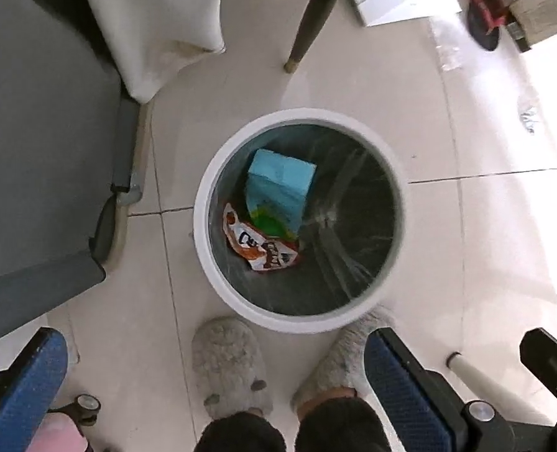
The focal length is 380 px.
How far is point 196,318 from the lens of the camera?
65.5cm

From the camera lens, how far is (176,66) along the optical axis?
534 mm

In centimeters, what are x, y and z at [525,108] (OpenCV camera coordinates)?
(59.1, -26.5, 73.7)

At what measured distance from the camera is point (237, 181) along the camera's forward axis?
513 mm

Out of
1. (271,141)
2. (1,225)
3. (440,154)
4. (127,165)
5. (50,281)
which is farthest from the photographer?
(440,154)

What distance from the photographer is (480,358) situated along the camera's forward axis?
0.757 metres

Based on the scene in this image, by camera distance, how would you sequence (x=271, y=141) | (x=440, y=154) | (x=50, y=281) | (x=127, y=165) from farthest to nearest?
(x=440, y=154) → (x=127, y=165) → (x=271, y=141) → (x=50, y=281)

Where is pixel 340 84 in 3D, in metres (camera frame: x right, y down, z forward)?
(0.120, -0.256, 0.665)

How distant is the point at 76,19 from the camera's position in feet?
1.043

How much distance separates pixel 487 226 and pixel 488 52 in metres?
0.388

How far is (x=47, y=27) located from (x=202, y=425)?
0.708 m

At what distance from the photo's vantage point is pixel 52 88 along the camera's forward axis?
311 millimetres

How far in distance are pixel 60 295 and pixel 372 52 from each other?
66.5cm

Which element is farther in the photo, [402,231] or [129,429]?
[129,429]

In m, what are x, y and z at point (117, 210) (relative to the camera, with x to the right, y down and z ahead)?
(-0.264, -0.026, 0.595)

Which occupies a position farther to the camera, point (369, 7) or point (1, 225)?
point (369, 7)

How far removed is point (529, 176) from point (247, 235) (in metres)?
0.671

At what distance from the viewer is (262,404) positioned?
61.1 centimetres

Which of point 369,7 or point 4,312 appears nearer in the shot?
point 4,312

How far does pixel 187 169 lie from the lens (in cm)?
63.5

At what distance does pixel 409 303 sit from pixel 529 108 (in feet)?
1.778

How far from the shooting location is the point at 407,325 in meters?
0.718

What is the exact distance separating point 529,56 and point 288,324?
0.873m
